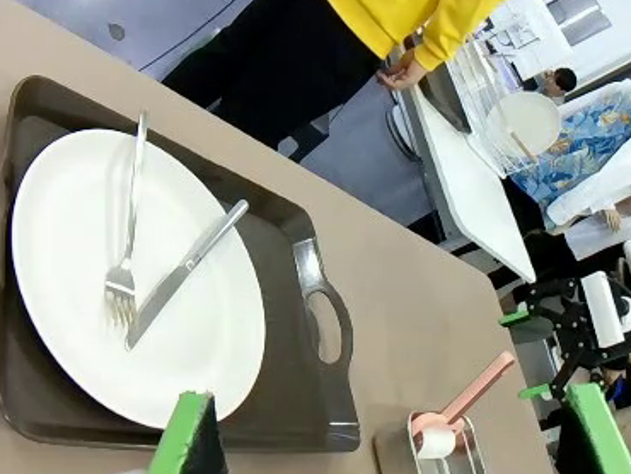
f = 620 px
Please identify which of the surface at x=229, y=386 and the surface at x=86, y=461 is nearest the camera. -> the surface at x=86, y=461
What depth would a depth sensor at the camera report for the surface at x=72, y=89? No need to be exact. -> 52 centimeters
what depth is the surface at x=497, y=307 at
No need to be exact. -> 127 centimeters
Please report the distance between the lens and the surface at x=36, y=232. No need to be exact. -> 41 centimeters
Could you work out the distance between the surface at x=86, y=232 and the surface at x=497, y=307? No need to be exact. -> 100 centimeters
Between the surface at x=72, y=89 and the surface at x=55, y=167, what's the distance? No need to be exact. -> 11 centimeters
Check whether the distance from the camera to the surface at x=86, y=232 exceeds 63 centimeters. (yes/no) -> no
